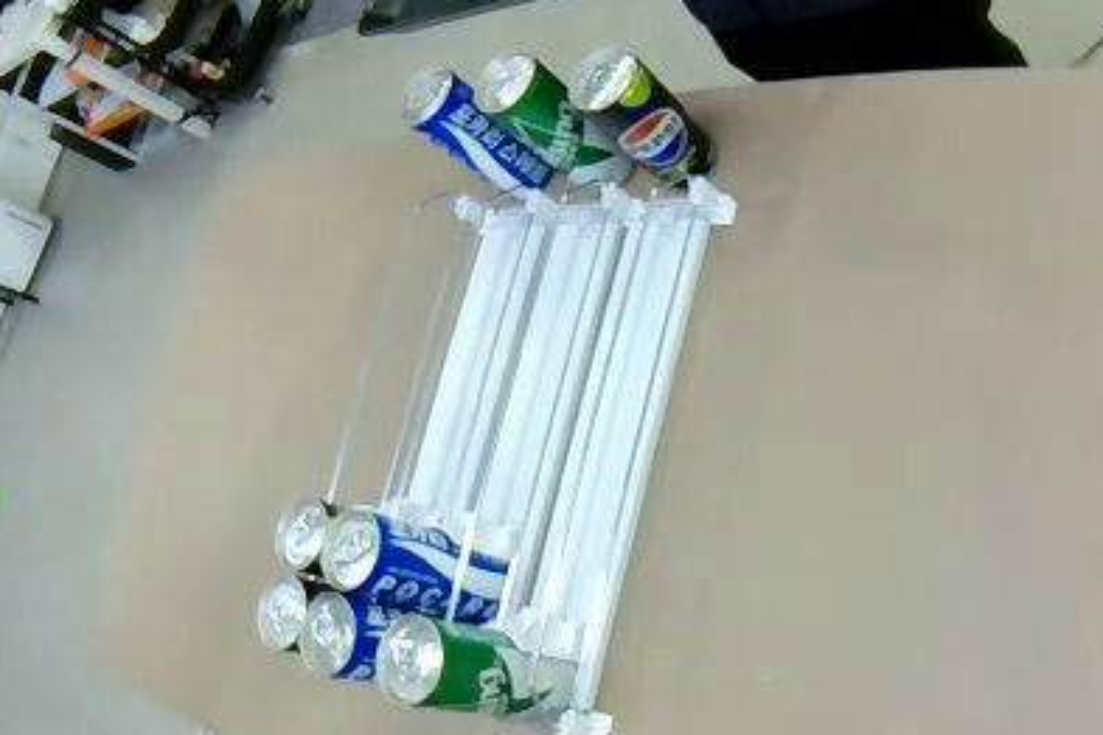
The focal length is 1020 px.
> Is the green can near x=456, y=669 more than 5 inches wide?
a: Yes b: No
b
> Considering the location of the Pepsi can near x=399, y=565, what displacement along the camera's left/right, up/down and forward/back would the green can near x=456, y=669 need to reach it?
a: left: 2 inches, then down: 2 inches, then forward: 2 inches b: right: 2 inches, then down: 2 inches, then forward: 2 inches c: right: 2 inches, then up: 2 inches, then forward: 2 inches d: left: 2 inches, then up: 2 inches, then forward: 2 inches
d
